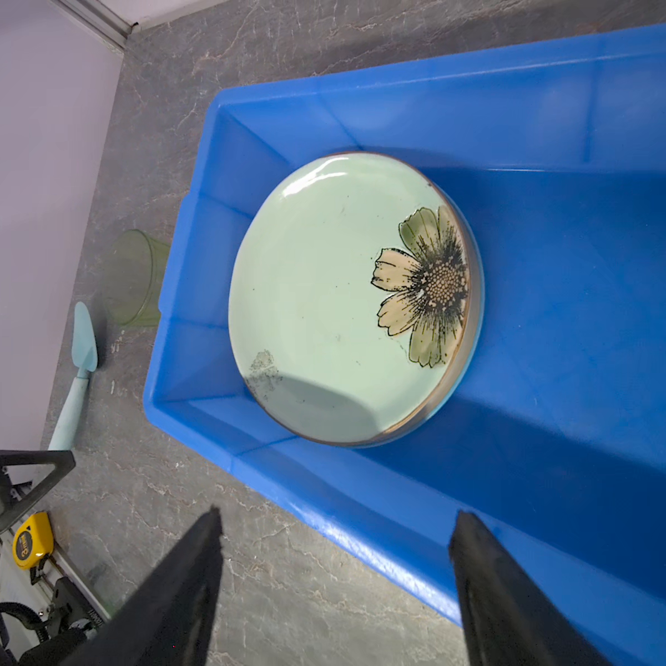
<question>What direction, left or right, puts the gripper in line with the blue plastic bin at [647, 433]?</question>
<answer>right</answer>
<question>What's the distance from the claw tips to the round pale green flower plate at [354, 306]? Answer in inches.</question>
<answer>7.7</answer>
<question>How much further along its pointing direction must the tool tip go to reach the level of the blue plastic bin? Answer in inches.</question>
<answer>3.7</answer>
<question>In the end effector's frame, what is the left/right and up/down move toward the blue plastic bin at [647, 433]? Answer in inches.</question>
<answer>6.8 to the right / 2.2 down</answer>
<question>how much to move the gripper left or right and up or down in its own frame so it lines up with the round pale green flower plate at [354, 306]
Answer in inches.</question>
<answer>0.7 to the right / 1.2 down</answer>
